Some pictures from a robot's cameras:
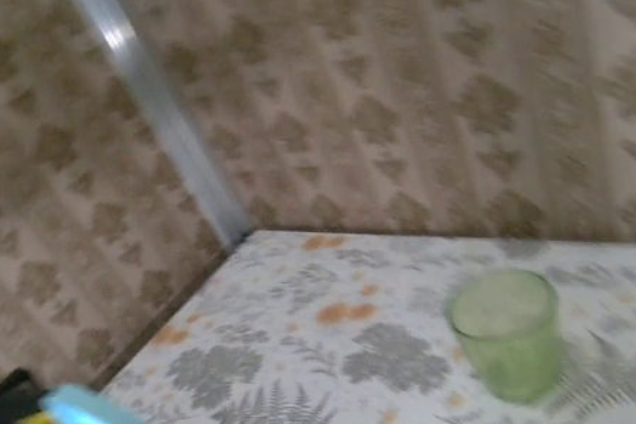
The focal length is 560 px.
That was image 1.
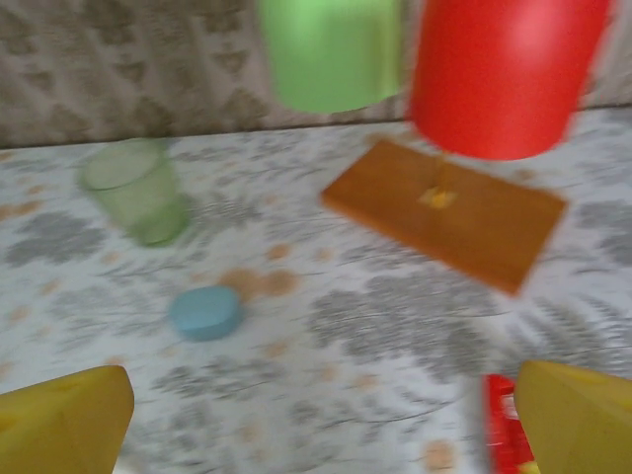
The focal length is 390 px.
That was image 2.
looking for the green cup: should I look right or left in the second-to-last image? right
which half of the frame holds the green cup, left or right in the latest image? left
